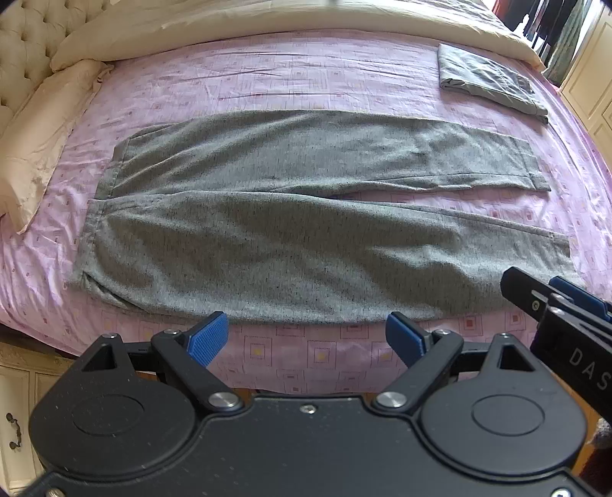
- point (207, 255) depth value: 36 cm
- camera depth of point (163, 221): 36 cm
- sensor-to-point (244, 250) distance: 37 cm
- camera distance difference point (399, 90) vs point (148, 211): 13 cm
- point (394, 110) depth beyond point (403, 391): 42 cm
